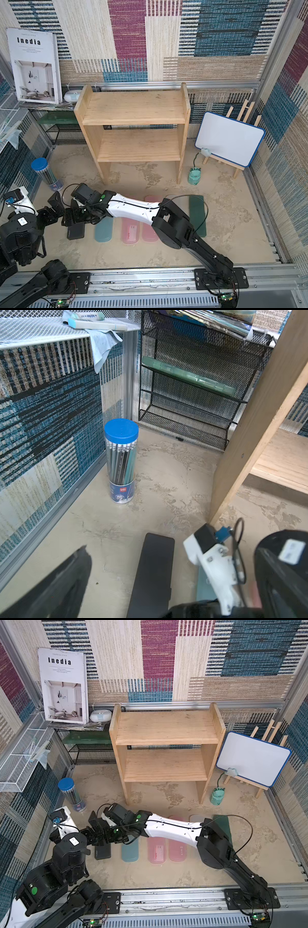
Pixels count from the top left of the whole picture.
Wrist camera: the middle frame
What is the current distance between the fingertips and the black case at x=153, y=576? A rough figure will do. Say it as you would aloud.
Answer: three hundred six millimetres
